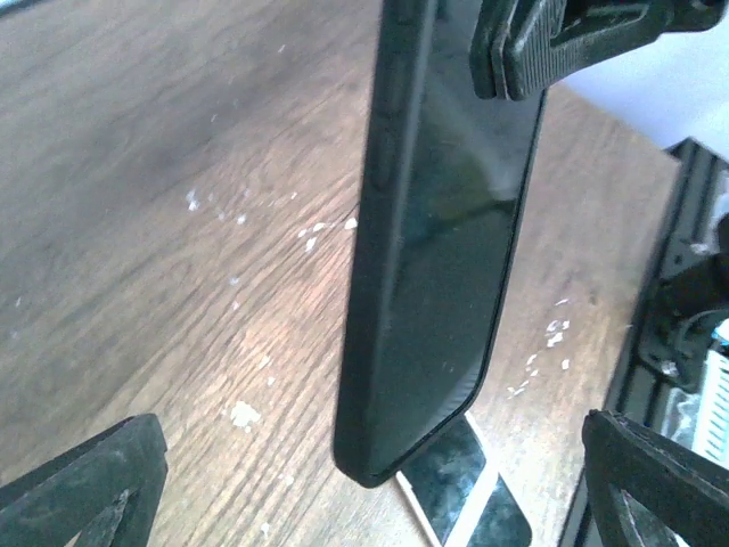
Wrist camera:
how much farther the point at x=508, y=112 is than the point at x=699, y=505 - 5.2 cm
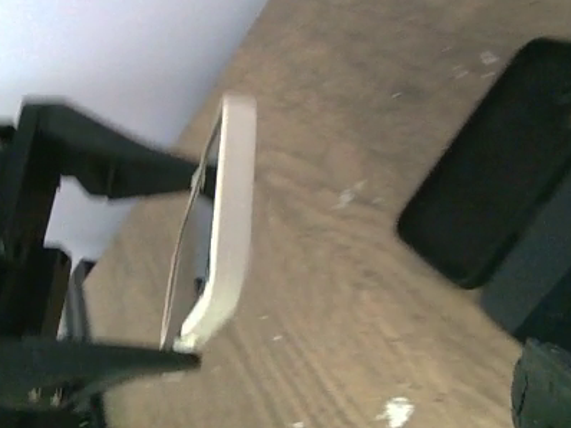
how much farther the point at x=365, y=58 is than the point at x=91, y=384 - 29.7 cm
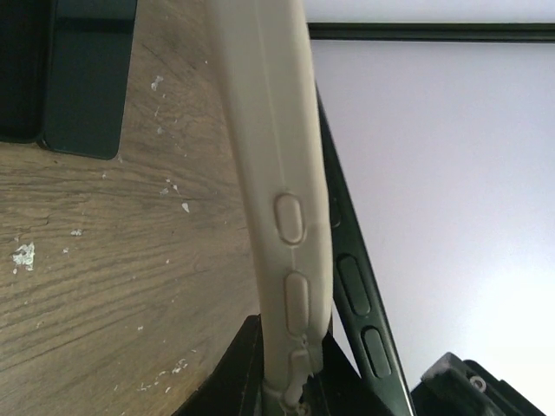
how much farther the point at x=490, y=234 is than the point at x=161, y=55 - 41.3 cm
